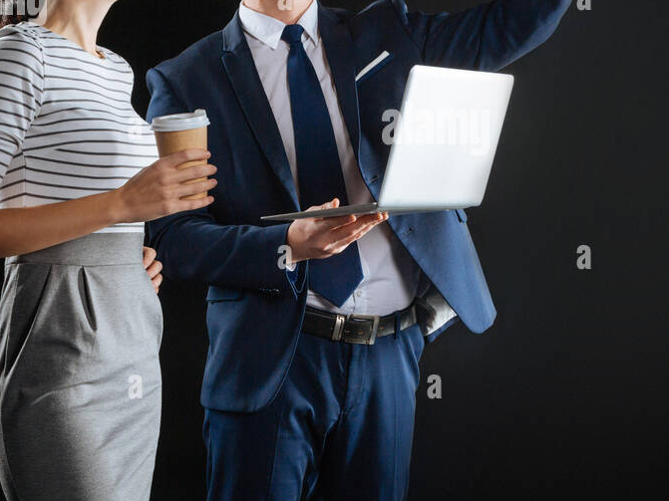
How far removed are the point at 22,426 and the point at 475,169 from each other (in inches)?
45.7

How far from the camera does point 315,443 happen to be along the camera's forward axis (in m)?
2.62

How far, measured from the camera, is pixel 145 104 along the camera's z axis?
3070mm

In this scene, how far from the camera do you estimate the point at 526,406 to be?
3042 millimetres

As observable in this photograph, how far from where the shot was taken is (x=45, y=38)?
96.2 inches

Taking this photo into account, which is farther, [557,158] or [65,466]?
[557,158]

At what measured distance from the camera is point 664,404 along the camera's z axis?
3.02 meters

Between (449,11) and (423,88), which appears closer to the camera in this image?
(423,88)

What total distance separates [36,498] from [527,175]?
1.55 metres

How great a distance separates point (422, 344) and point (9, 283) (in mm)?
1003

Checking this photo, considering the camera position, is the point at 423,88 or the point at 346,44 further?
the point at 346,44

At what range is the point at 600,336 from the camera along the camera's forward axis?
3.01 m

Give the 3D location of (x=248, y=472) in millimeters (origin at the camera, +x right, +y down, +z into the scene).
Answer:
(-202, 530, 2576)

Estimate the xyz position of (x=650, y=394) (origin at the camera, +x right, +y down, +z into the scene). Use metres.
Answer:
(0.92, 0.42, 3.02)

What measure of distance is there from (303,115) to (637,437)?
138 cm

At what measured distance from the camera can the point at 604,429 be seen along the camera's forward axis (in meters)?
3.04

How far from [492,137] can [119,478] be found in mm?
1155

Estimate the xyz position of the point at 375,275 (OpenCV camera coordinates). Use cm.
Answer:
(10, 6, 261)

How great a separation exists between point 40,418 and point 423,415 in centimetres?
113

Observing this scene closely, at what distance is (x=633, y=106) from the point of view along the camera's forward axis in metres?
2.98

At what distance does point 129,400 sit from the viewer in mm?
2462
